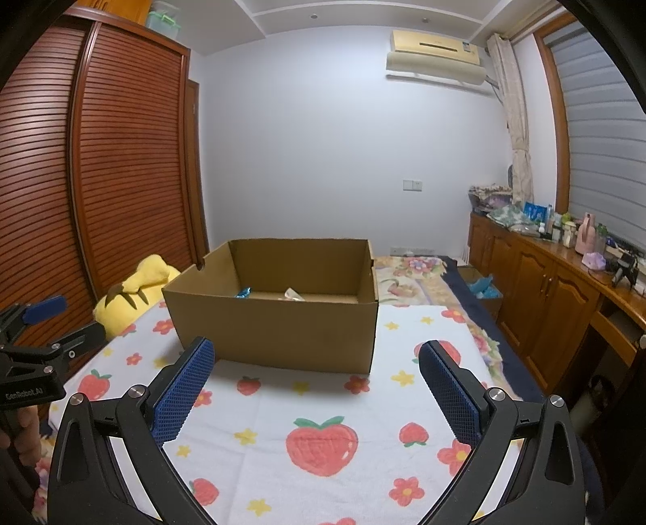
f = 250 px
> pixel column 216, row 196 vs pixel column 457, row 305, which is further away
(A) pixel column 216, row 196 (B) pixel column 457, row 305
(A)
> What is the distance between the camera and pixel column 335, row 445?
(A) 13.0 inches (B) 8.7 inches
(B)
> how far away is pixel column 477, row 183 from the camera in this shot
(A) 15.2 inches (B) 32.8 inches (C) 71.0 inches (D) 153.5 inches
(C)
